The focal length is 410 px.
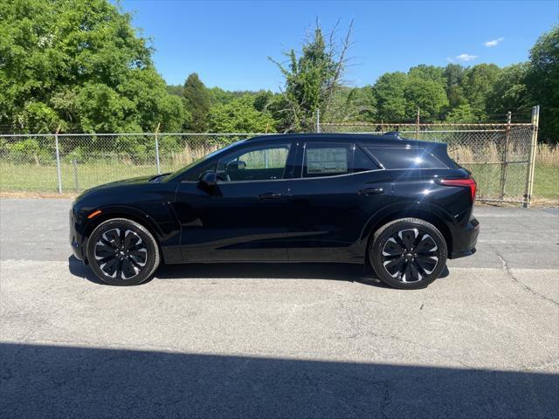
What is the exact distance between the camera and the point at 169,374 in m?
2.89

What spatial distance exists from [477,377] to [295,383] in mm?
1261

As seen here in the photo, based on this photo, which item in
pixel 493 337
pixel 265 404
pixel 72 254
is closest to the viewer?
pixel 265 404

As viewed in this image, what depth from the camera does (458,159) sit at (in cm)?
1223

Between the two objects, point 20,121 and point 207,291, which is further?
point 20,121

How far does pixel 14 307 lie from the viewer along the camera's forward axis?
4.09 meters

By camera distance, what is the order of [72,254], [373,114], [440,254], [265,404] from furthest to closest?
[373,114], [72,254], [440,254], [265,404]

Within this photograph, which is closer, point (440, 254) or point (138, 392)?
point (138, 392)

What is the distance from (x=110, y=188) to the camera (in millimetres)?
4777

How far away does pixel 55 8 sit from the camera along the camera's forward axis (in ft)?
88.7

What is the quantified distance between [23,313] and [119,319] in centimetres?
99

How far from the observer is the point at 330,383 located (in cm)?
278

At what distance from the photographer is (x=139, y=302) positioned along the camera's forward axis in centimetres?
421

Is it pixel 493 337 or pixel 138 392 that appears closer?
pixel 138 392

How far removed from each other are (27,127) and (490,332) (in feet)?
99.3

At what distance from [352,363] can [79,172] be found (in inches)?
532

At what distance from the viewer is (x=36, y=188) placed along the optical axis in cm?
1305

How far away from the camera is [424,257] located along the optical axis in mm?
4473

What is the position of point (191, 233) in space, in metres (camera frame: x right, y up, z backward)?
(-0.98, -0.27, -4.59)

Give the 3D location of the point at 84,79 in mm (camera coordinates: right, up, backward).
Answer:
(-13383, 8892, -28109)

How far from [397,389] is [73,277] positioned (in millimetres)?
4067

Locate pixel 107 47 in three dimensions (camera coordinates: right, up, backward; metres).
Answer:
(-11.34, 10.71, -27.09)

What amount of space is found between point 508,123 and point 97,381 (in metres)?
10.1
